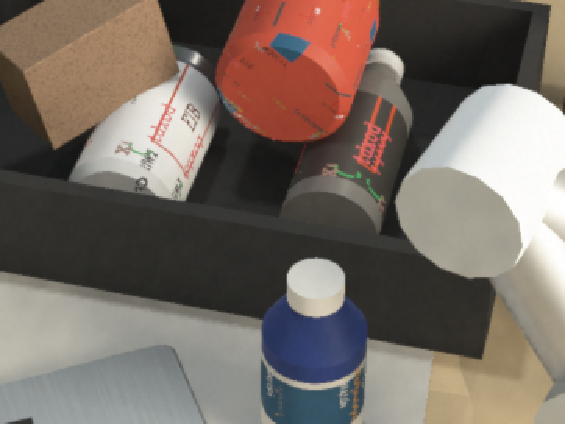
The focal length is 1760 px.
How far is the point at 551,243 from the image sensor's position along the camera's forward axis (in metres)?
0.79

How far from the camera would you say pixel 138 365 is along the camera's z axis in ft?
3.32

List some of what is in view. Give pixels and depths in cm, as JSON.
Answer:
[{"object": "jar", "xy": [300, 44], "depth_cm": 104.0}]

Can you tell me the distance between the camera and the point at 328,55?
104.3cm

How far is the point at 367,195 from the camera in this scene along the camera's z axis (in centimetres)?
105.7

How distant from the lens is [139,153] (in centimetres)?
105.8

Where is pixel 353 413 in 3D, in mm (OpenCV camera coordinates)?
(38, 109, 953)

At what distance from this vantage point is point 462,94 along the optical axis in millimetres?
1214

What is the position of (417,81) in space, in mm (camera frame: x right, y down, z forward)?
(94, -91, 1224)

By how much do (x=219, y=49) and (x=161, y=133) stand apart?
0.616ft

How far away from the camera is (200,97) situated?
3.664ft

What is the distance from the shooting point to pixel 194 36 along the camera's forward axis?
124.8 cm
